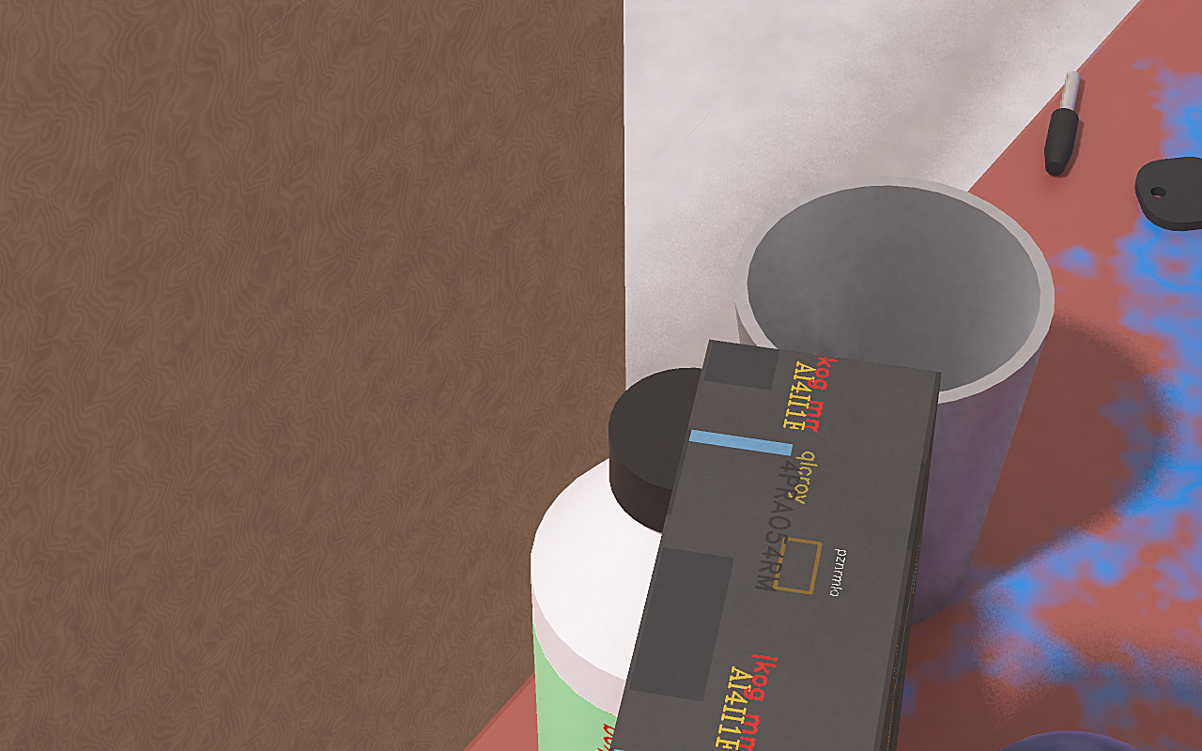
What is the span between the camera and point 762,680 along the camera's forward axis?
0.39m

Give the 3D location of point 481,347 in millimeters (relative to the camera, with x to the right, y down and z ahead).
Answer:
(-52, -12, 1200)

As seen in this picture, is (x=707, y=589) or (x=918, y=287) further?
(x=918, y=287)

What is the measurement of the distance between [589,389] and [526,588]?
11.1 cm

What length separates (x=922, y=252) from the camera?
614 millimetres

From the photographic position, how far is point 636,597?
511 mm

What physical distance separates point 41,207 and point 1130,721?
0.43 metres

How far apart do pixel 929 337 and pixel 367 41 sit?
1.419ft

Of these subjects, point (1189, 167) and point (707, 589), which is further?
point (1189, 167)

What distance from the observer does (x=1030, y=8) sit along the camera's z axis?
1886mm

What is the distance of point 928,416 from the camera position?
1.403 feet

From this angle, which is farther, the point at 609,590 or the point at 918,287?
the point at 918,287

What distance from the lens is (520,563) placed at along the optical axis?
4.385 feet

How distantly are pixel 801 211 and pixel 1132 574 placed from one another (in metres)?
0.12

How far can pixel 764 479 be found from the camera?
41.9cm

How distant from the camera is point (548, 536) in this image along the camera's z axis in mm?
532

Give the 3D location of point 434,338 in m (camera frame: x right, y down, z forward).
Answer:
(-0.070, -0.016, 1.160)

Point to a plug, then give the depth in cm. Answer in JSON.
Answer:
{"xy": [1062, 128], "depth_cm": 73.5}
